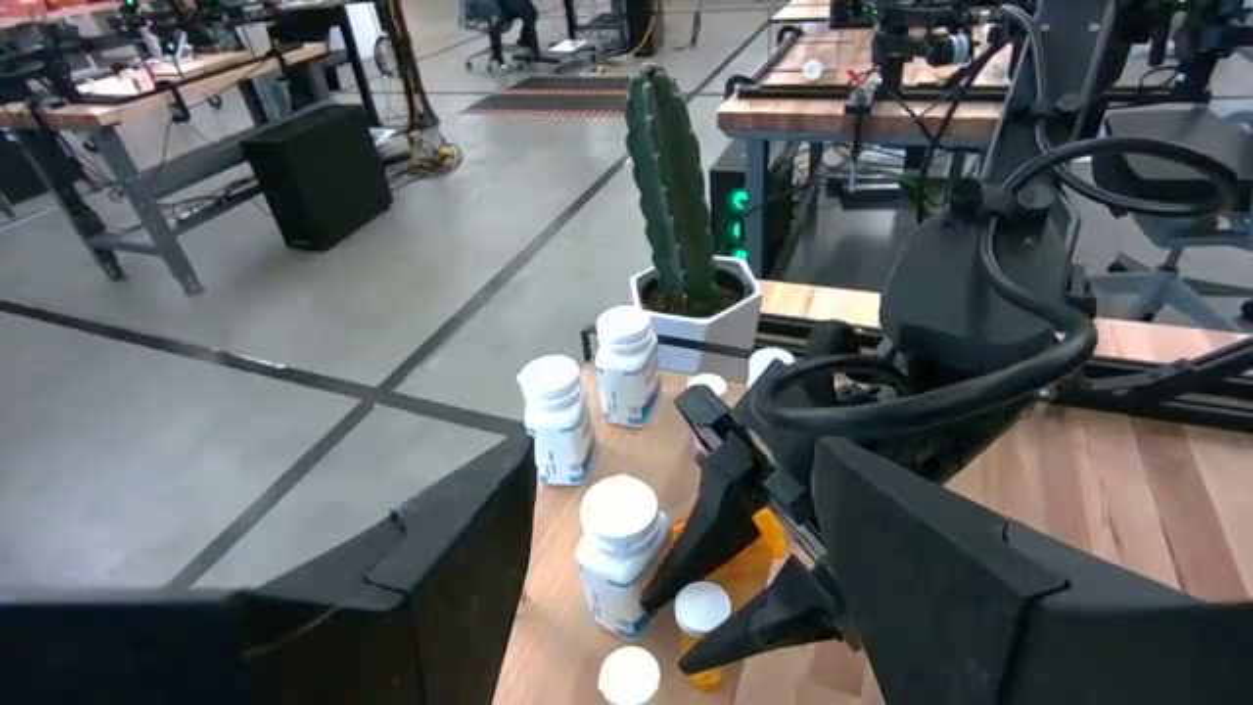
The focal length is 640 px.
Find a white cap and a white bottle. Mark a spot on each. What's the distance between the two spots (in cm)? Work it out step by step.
White cap: pixel (633, 672), depth ~ 27.6 cm
White bottle: pixel (623, 521), depth ~ 31.6 cm
Difference across the image ~ 5.6 cm
Depth difference = 31.6 - 27.6 = 4.0 cm
Distance = sqrt(difference across the image**2 + depth difference**2) = sqrt(5.6**2 + 4.0**2) = 6.9 cm
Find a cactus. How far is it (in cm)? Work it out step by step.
Location: (662, 147)
Opposite edges: (640, 197), (703, 184)
Apparent size = sqrt((703 - 640)**2 + (197 - 184)**2) = 64 px
Real size ~ 6.2 cm
Distance from the camera = focal length * real size / apparent size = 640 * 6.2 / 64 = 62.0 cm
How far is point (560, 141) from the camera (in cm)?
431.2
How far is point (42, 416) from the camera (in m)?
2.228
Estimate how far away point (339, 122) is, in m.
3.185
